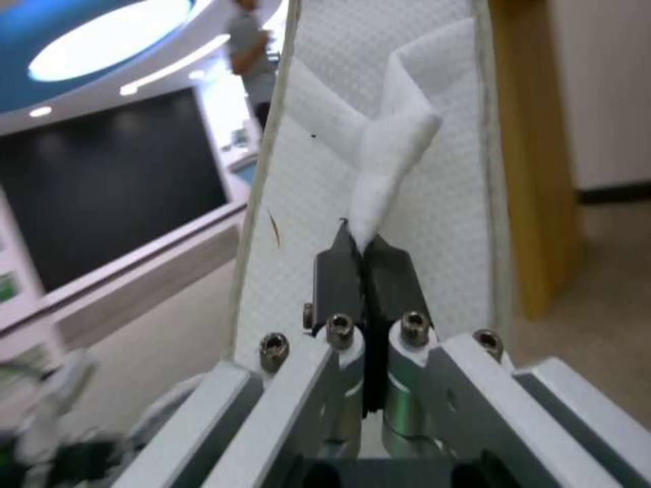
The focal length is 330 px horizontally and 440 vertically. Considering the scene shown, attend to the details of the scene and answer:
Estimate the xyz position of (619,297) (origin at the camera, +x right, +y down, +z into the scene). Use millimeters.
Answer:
(679, 94, 751)

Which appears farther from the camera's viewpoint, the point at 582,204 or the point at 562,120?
the point at 582,204

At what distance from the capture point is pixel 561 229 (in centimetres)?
100.7

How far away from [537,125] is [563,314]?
1.312ft

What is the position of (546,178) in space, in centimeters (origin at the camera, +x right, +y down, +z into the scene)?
(64.3, -14.0, 94.6)

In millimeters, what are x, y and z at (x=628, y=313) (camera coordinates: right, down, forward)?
(655, 115, 704)

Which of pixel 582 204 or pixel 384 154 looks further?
pixel 582 204

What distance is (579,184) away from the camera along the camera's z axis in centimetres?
125.3

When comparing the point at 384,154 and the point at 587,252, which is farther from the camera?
the point at 587,252

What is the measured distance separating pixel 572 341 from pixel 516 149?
36.0 centimetres

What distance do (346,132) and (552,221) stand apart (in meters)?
1.038

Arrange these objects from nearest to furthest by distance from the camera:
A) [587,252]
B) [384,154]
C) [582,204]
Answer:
[384,154]
[587,252]
[582,204]

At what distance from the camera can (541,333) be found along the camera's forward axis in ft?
2.493

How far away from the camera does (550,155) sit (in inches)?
38.09

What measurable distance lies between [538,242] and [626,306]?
0.714ft

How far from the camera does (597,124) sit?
3.831 feet

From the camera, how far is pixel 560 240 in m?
1.005

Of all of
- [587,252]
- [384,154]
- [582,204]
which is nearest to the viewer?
[384,154]

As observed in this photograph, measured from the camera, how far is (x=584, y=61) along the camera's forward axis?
1147 mm

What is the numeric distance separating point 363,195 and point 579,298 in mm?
918

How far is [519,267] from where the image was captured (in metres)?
0.811

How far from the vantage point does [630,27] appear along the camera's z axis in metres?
1.046

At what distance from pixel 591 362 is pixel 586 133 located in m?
0.857
